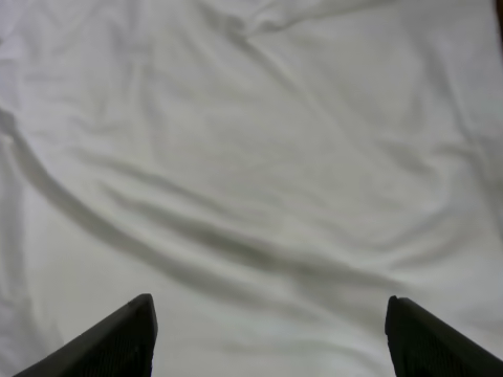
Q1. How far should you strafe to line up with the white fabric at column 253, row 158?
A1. left: 19 millimetres

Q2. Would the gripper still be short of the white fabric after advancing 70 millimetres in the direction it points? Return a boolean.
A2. true

